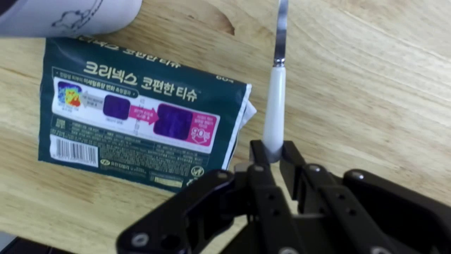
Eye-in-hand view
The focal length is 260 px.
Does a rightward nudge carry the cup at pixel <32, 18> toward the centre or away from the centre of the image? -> toward the centre
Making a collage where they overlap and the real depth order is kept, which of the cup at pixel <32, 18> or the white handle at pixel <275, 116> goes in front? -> the cup
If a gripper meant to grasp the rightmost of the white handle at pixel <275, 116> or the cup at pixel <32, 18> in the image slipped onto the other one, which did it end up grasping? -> the cup
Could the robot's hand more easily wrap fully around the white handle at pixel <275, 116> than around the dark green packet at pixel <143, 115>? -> yes
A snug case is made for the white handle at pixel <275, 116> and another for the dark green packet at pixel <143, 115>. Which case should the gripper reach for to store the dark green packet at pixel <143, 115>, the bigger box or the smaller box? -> the bigger box
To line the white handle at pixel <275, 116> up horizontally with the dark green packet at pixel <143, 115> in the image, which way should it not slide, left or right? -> right
